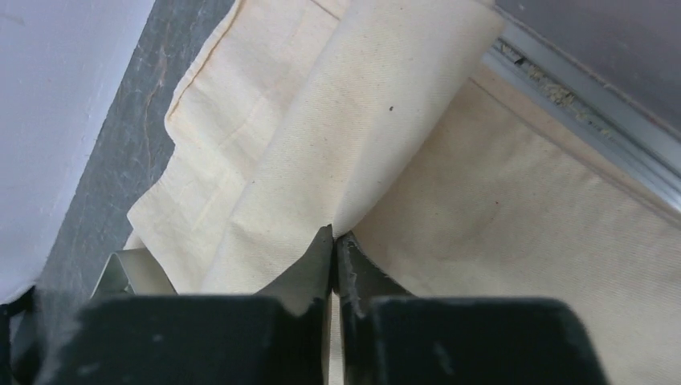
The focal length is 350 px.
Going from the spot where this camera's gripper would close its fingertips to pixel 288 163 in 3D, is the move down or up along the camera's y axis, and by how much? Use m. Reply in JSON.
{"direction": "up", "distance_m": 0.030}

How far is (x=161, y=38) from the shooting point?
305 millimetres

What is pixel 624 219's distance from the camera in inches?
4.85

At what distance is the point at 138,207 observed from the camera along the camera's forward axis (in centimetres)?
29.1

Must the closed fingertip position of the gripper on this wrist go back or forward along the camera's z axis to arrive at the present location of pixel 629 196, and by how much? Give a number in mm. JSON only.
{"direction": "back", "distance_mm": 28}

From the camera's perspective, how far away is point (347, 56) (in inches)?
5.54

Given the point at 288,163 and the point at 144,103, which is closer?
the point at 288,163

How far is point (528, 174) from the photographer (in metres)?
0.14

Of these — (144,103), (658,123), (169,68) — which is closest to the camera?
(658,123)

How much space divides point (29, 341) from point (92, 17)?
49.7 cm

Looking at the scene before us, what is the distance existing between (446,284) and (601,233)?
64 millimetres

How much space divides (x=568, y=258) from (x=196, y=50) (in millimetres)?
284

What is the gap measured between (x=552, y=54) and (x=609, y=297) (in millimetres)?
98

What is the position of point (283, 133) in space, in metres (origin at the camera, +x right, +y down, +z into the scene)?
(-0.025, -0.027, 0.158)

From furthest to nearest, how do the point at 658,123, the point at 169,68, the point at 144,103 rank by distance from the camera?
1. the point at 144,103
2. the point at 169,68
3. the point at 658,123

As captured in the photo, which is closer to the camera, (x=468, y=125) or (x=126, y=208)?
(x=468, y=125)

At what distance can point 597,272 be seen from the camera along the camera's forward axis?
128mm

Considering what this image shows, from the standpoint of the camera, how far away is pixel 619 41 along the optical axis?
130 millimetres

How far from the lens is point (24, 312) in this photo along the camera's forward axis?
1.758 feet

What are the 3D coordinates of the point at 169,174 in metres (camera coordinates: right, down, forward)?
(-0.139, -0.016, 0.285)

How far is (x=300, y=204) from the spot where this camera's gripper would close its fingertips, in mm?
22

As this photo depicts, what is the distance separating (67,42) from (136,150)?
117 millimetres

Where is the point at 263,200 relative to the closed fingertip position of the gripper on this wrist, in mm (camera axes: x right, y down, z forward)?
(-34, -14, 15)

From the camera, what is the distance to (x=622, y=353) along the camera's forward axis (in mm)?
124

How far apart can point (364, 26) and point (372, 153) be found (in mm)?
50

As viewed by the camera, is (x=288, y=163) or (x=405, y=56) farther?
(x=288, y=163)

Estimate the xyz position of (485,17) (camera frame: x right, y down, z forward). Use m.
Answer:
(0.049, -0.059, 0.114)
